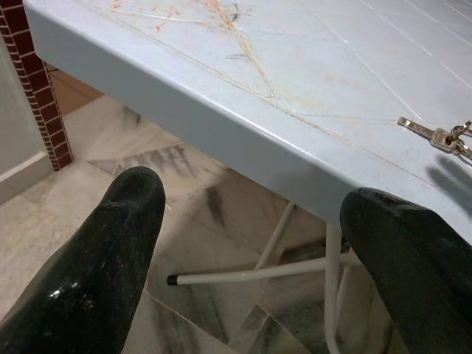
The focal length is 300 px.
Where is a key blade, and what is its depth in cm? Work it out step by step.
Position in the image: (417, 128)
Edge pixels: (398, 120), (432, 135)
Span in the image = sqrt((432 - 398)**2 + (135 - 120)**2) = 37 px
True span ~ 2.6 cm
Depth = focal length * true span / span in the image = 300 * 2.6 / 37 = 21.1 cm
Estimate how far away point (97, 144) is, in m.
1.03
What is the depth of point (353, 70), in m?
0.27
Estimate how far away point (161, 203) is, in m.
0.10
